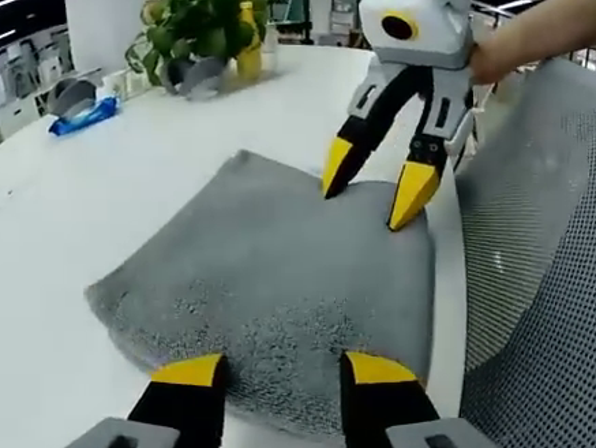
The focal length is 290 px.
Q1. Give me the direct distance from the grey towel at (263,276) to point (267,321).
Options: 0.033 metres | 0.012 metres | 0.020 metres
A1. 0.033 metres

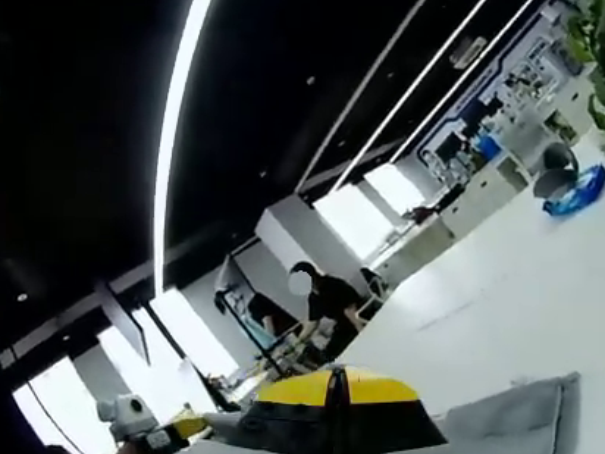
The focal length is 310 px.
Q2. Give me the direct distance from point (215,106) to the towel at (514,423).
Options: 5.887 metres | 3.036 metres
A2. 3.036 metres

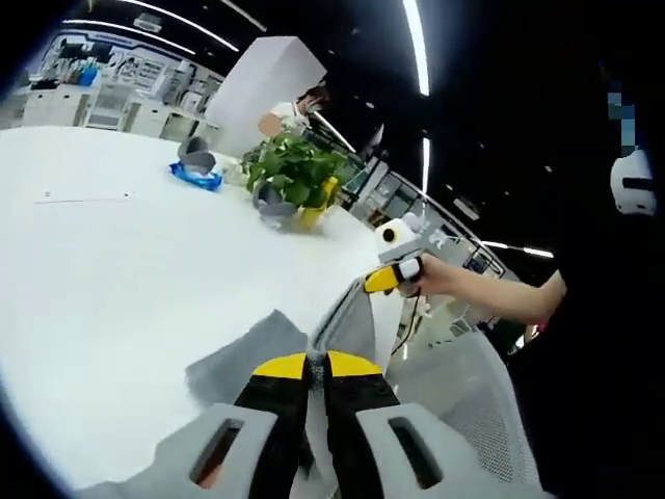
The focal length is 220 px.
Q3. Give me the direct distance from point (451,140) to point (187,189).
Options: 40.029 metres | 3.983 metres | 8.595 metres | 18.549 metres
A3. 3.983 metres

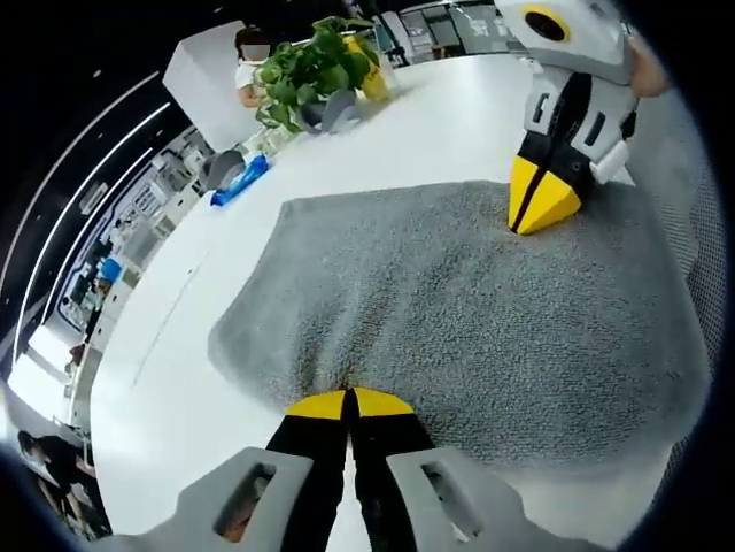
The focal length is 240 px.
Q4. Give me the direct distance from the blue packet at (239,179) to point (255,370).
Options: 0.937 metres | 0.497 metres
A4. 0.497 metres

